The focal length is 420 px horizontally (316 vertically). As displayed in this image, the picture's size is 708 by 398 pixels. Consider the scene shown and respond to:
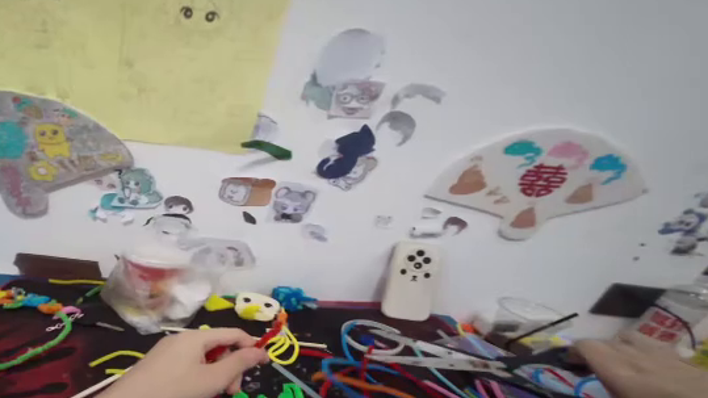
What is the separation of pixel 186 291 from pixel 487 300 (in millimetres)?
577

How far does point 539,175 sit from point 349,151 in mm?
303

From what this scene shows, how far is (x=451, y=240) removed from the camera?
0.774 metres

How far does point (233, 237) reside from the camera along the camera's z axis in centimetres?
64.6

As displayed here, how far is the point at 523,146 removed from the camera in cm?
74.4

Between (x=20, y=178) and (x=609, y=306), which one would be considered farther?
(x=609, y=306)

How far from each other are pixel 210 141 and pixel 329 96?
0.180m

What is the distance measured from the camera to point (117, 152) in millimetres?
521

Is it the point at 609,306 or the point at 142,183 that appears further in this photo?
the point at 609,306

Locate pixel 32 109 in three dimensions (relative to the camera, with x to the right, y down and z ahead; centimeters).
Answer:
(-41.5, -16.6, 46.7)

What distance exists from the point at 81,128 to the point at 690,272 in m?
1.093

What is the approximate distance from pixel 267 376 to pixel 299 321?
16.9cm

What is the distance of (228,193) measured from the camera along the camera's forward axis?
0.608 meters

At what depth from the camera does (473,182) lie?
74.0 cm

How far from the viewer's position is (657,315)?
3.082 feet

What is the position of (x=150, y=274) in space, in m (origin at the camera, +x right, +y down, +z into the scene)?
(-0.242, 0.120, 0.455)

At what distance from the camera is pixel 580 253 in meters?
0.875

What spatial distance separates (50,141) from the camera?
486mm

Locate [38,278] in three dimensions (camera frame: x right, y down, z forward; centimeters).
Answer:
(-46.0, 15.3, 49.9)

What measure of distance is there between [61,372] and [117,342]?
7.9 cm
